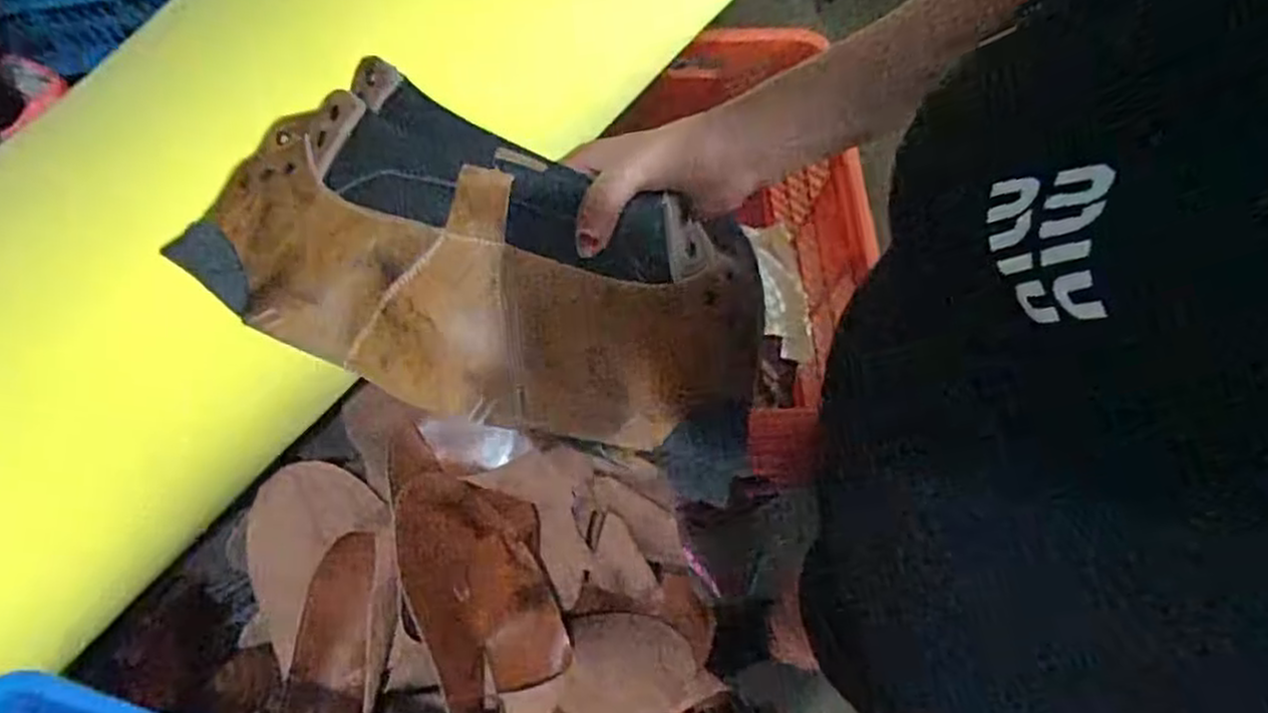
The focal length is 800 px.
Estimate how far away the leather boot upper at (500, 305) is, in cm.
44.2
